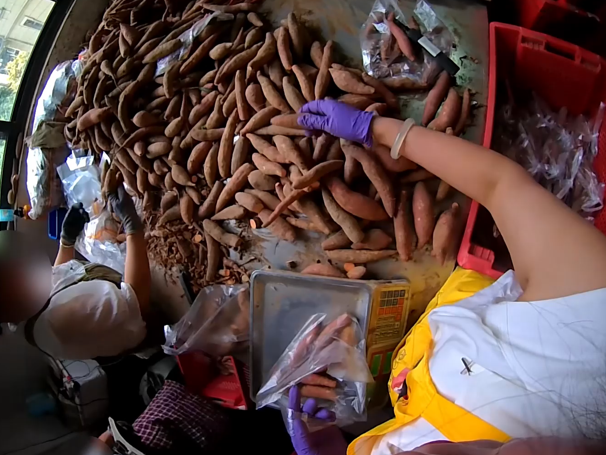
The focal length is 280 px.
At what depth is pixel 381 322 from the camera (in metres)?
0.538

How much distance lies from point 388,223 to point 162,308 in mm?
762

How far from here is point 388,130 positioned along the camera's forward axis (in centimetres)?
39.5

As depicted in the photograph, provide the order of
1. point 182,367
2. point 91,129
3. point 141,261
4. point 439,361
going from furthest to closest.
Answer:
point 182,367, point 91,129, point 141,261, point 439,361

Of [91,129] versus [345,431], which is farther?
[91,129]

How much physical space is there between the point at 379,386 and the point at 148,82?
3.384 feet

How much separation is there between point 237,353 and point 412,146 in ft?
2.213

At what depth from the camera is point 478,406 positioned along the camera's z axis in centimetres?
14.0

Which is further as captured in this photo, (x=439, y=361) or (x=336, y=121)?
(x=336, y=121)

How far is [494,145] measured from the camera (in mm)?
638

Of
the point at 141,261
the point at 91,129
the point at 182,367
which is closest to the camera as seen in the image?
the point at 141,261

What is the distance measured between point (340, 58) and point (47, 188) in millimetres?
1180

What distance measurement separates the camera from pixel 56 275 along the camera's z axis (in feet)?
1.854

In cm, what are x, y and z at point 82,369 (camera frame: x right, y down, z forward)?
(-136.7, 90.5, 118.0)

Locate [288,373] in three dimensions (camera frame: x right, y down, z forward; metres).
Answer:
(-0.024, 0.266, 0.462)

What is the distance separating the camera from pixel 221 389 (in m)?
1.572

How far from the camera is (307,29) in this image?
2.006ft

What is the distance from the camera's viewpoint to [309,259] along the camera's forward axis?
2.117 feet

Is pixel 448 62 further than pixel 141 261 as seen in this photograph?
No

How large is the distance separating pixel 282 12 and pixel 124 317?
94.0 cm

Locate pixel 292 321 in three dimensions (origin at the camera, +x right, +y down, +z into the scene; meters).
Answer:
(-0.021, 0.197, 0.565)

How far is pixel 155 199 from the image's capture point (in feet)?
2.567

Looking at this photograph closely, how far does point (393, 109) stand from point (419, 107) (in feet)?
0.207
